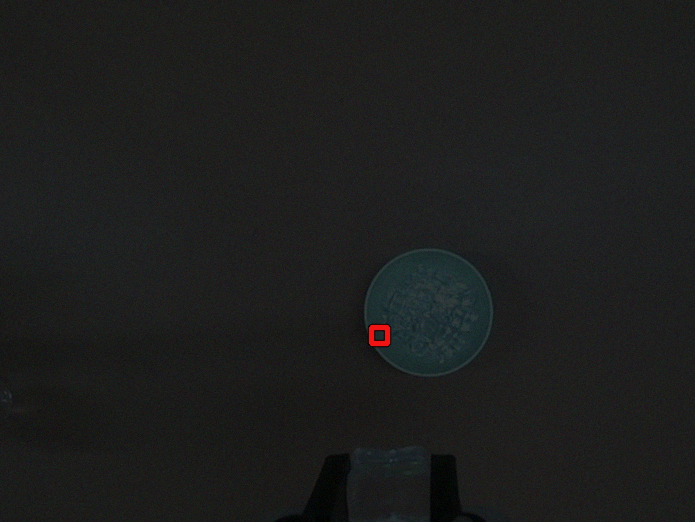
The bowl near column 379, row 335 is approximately 13.7 cm in width.
